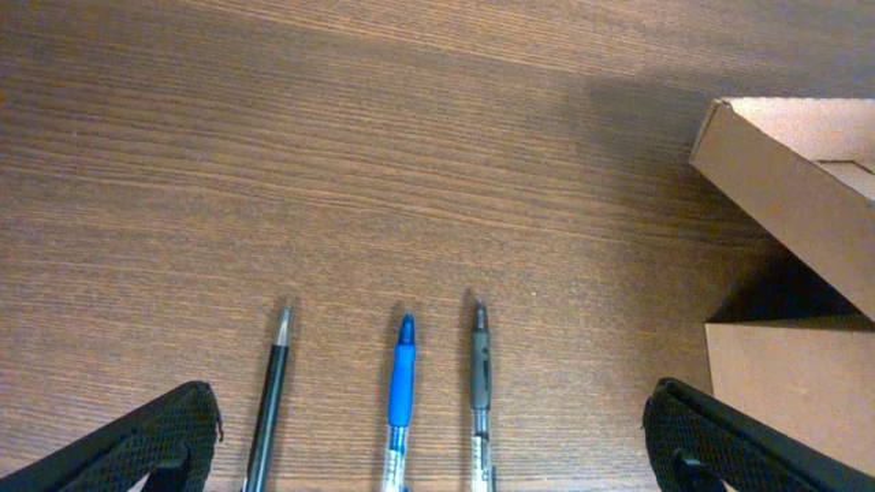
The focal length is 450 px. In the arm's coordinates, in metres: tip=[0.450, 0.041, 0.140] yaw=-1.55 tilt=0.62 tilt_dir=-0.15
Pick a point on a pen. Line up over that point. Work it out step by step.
Pen: pixel (405, 349)
Spot straight below the gripper: (405, 352)
Gap right in the picture: about 0.000 m
Gap up in the picture: about 0.002 m
Picture right, in the arm's axes = (cos(yaw), sin(yaw)) = (cos(-1.55), sin(-1.55)) = (0.021, -1.000)
Picture up, in the arm's axes = (-sin(yaw), cos(yaw)) = (1.000, 0.021)
Move = gap right * picture right + gap up * picture up = 0.000 * (0.021, -1.000) + 0.002 * (1.000, 0.021) = (0.002, 0.000) m
Goal = tip + move = (0.450, 0.041) + (0.002, 0.000) = (0.452, 0.041) m
Distance to move = sqrt(0.002^2 + 0.000^2) = 0.002 m
Lined up before the move (within 0.02 m)? 0.002 < 0.02, so yes
